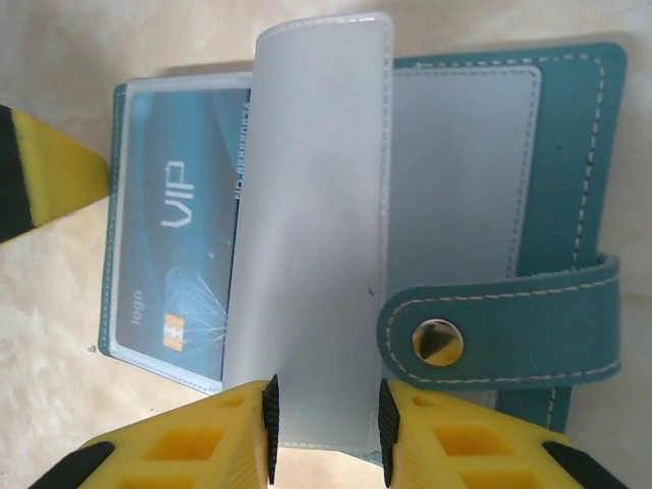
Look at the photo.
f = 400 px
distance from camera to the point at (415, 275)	10 cm
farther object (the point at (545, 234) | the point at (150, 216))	the point at (150, 216)
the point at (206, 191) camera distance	12 cm
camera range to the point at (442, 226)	9 cm
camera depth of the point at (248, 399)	8 cm
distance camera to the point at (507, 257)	9 cm
